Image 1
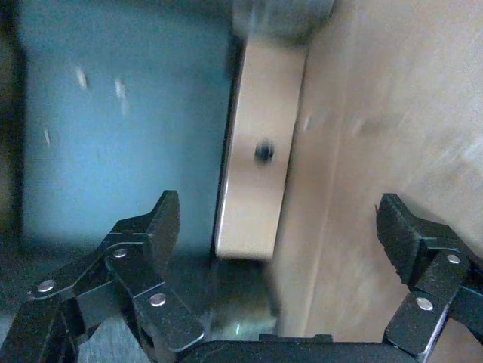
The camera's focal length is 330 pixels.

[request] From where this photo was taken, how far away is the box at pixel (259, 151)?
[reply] 0.278 m
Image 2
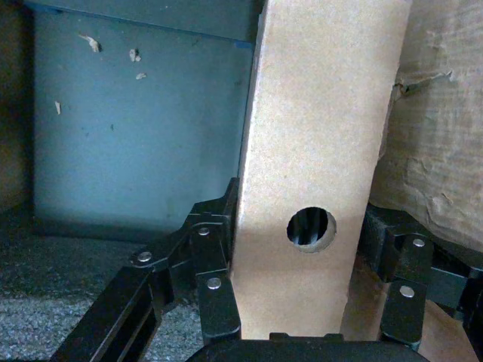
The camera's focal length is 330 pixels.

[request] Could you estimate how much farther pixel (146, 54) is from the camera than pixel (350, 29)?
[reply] 0.147 m
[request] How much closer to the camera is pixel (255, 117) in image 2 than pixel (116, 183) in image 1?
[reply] 0.176 m
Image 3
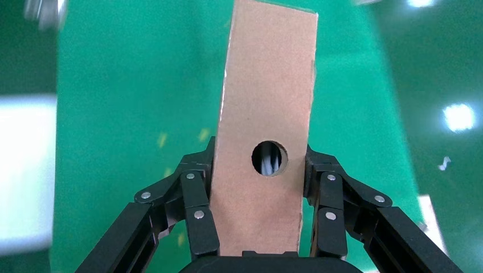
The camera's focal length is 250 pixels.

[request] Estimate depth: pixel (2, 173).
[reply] 0.339 m
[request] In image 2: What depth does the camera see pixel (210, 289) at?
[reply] 0.089 m
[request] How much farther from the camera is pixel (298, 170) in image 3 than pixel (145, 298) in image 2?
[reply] 0.041 m
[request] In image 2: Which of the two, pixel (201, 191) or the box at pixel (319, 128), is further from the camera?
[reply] Pixel (201, 191)
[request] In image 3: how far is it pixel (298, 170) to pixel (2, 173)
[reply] 0.415 m
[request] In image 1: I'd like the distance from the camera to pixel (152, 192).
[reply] 0.300 m
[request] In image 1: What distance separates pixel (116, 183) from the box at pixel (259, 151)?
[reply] 0.129 m
